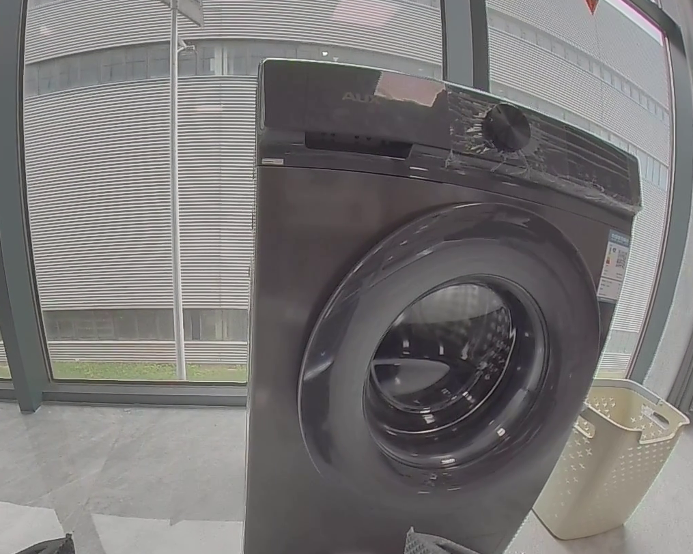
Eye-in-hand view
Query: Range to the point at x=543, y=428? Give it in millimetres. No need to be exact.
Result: 572 mm
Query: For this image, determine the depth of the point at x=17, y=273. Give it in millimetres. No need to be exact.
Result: 823 mm
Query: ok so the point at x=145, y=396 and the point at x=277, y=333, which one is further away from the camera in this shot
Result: The point at x=145, y=396
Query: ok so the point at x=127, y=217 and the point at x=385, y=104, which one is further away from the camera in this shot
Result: The point at x=127, y=217
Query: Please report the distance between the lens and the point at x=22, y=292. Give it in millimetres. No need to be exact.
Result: 847 mm
